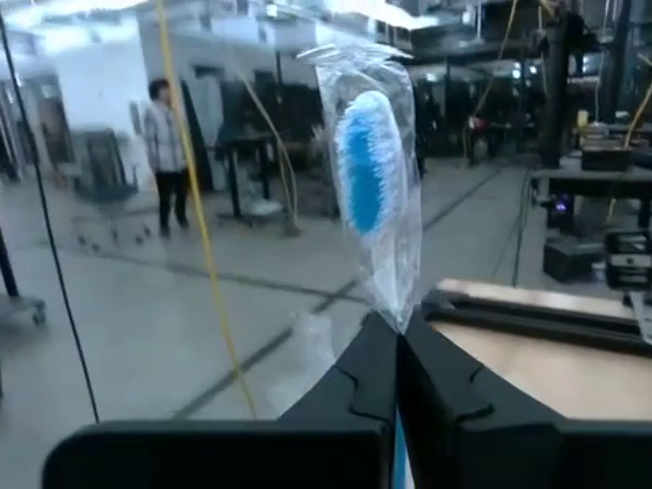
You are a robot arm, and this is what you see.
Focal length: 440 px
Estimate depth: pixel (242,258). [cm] 356.5
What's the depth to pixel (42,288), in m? 3.185
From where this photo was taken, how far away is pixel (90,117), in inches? 180.2
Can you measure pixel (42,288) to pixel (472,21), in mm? 4930
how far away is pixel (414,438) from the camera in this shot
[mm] 81
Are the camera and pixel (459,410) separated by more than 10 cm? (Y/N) N
